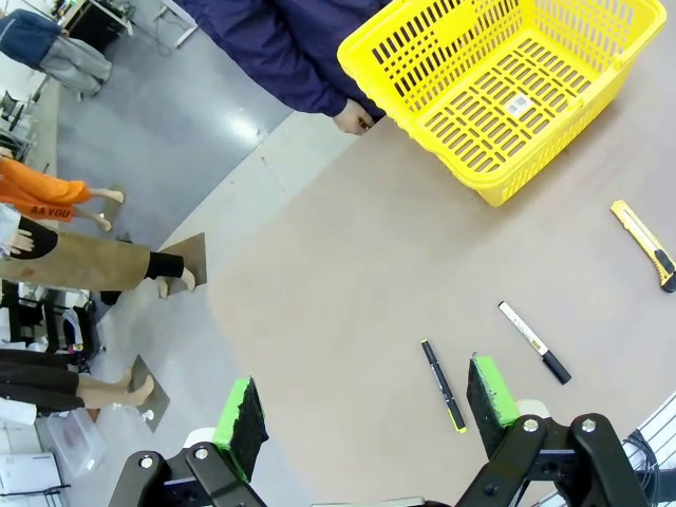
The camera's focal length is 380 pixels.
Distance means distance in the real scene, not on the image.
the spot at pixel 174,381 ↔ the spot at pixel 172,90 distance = 2.03 m
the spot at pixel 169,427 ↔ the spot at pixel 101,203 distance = 1.80 m
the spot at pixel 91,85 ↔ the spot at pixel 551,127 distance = 4.25 m
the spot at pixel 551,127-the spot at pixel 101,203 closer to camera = the spot at pixel 551,127
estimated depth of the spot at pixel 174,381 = 1.85 m
